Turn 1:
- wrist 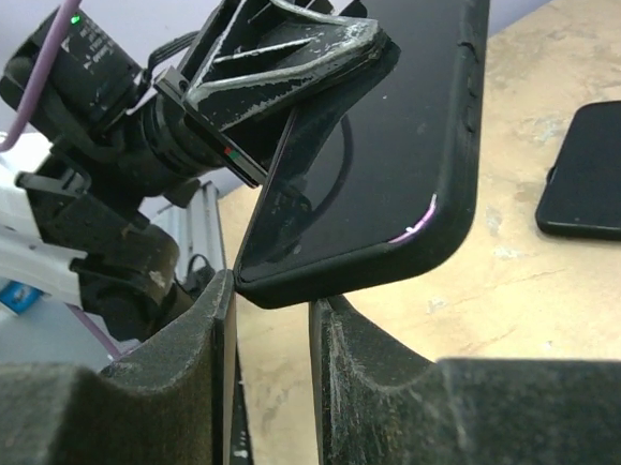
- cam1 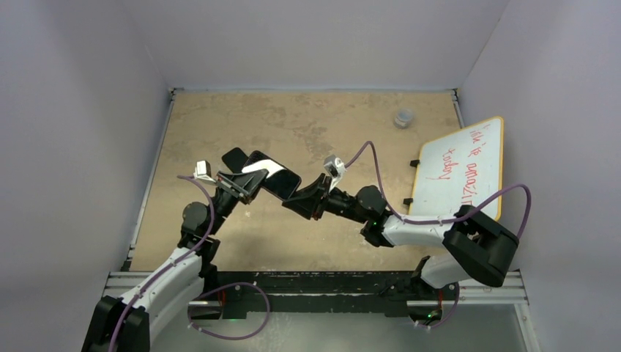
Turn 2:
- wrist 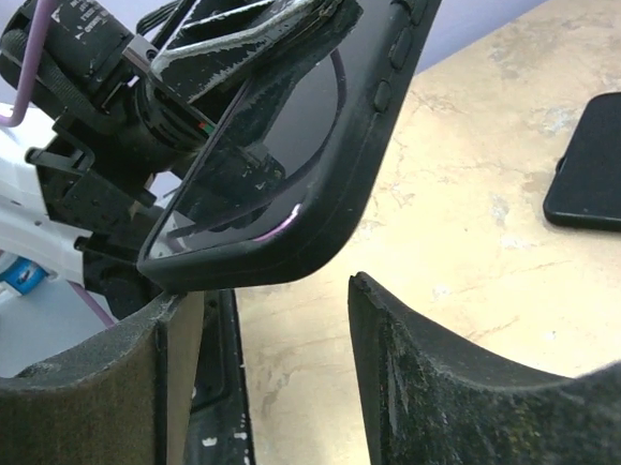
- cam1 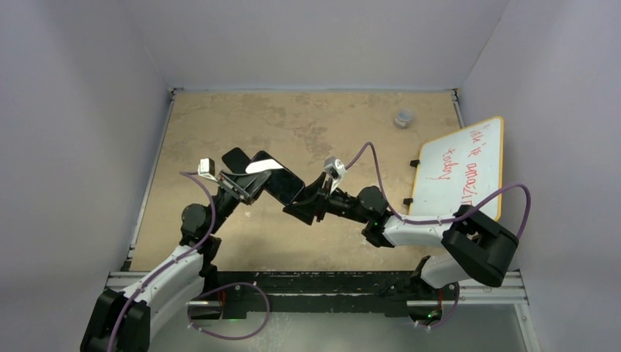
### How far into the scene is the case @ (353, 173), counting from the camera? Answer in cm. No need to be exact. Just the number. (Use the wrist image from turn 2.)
8

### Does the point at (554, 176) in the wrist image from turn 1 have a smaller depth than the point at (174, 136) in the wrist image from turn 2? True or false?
false

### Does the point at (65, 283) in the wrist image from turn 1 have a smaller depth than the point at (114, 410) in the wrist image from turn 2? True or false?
false

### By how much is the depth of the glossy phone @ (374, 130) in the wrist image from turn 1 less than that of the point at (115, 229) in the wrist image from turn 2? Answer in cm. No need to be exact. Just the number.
19

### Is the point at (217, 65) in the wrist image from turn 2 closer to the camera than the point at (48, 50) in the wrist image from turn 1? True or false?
true

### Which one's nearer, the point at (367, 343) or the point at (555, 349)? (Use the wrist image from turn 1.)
point at (367, 343)

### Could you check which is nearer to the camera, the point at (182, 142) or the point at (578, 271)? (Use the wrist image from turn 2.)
point at (182, 142)

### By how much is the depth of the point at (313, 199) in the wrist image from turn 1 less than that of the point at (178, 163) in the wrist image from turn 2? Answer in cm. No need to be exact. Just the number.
16

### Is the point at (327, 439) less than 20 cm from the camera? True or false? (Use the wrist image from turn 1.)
true

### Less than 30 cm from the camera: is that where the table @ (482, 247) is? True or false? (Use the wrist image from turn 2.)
false

